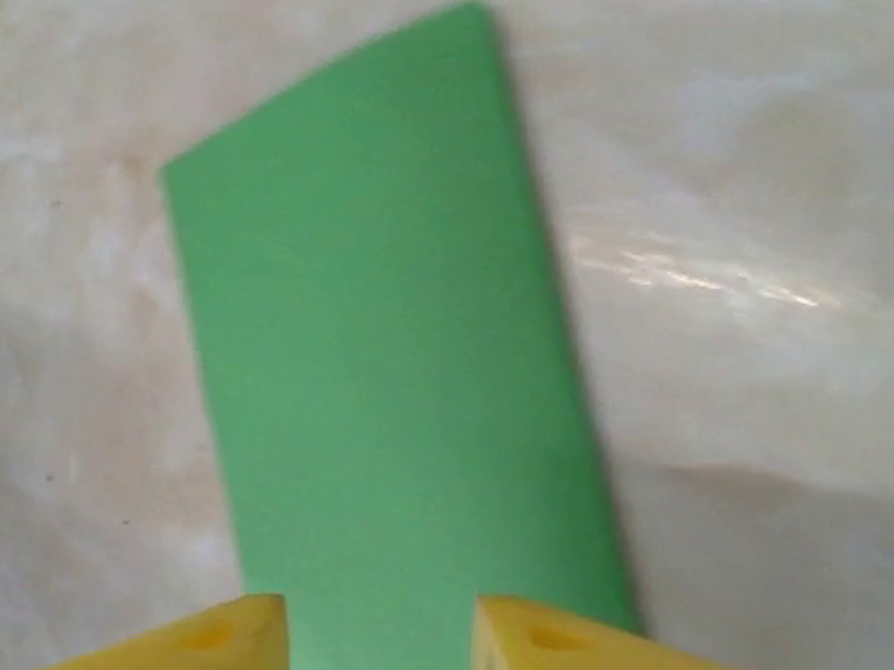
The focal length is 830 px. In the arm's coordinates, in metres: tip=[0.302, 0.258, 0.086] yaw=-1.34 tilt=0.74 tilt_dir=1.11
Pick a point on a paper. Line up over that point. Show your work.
Paper: at (376, 357)
Spot straight below the gripper: (605, 511)
Offset right in the picture ≈ -0.050 m
Offset up in the picture ≈ 0.027 m
Picture right, in the arm's axes = (cos(yaw), sin(yaw)) = (cos(-1.34), sin(-1.34)) = (0.229, -0.973)
Picture up, in the arm's axes = (-sin(yaw), cos(yaw)) = (0.973, 0.229)
Move = offset right × picture right + offset up × picture up = -0.050 × (0.229, -0.973) + 0.027 × (0.973, 0.229) = (0.015, 0.055) m
Target = tip + move = (0.302, 0.258) + (0.015, 0.055) = (0.317, 0.313) m
Length of the move = √(0.015² + 0.055²) = 0.057 m
Lined up to begin with (within 0.02 m)? 0.057 ≥ 0.02, so no
